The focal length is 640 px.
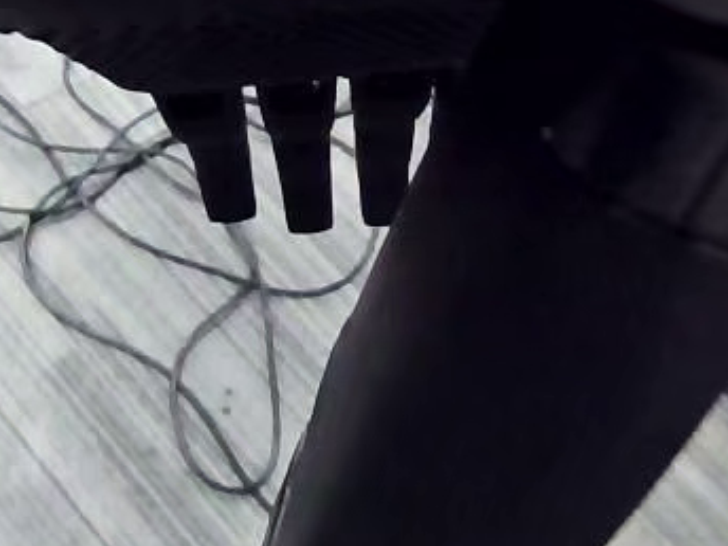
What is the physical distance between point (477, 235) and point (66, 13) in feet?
0.157

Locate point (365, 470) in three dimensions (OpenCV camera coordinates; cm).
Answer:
(0.0, 2.6, 8.4)

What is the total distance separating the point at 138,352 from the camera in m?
0.625

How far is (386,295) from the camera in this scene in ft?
0.256

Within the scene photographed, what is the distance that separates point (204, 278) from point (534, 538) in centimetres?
63.6

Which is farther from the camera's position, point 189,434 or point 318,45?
point 189,434

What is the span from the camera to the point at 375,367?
81 mm

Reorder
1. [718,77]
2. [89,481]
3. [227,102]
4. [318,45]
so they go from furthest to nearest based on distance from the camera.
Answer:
[89,481], [227,102], [318,45], [718,77]

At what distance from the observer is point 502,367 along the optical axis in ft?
0.227

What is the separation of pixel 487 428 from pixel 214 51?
0.053 meters

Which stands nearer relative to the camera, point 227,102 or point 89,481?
point 227,102

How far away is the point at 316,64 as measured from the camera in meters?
0.078

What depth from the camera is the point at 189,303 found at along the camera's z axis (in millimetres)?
666

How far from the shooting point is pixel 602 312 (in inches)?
2.47

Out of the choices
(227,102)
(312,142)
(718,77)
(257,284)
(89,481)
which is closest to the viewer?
(718,77)

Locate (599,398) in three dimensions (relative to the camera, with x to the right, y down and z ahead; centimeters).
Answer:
(2.5, 1.3, 6.7)

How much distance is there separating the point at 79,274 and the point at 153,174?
14.3cm

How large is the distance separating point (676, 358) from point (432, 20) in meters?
0.043

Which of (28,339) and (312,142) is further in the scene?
(28,339)

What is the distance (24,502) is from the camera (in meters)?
0.532

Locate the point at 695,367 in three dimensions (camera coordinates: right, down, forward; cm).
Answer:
(3.4, 1.0, 6.5)

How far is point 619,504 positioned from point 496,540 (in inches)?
0.61

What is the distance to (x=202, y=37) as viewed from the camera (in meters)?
0.070
